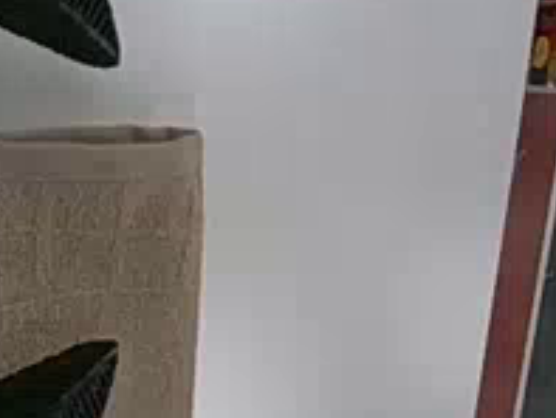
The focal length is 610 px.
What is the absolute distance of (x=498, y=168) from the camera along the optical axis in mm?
538

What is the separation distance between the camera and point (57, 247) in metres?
0.251

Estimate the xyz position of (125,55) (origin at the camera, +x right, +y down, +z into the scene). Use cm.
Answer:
(-6.2, -6.4, 26.2)

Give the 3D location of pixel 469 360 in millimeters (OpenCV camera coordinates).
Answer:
(186, 147, 574)

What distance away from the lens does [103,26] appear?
7.07 inches

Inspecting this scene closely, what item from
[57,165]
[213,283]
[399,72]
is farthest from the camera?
[399,72]

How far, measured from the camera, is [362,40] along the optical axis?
14.49 inches

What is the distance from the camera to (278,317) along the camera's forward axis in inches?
14.35

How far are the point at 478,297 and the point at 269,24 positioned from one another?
36.2 cm

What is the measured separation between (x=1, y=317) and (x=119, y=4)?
13.1 cm

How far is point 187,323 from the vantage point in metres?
0.288

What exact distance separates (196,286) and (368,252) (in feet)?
0.536

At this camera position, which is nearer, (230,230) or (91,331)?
(91,331)

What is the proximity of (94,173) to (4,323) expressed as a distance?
66 millimetres

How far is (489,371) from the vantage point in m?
2.981

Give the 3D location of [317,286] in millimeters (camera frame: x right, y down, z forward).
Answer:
(26, 49, 385)

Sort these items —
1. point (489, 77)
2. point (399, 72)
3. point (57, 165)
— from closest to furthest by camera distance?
point (57, 165) < point (399, 72) < point (489, 77)

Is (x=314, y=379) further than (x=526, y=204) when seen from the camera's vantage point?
No

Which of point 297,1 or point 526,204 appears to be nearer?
point 297,1

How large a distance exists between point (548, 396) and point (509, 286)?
117.6 cm

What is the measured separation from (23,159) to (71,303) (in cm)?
6.4

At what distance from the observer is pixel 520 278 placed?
289.1 centimetres

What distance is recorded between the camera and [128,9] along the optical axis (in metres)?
0.260
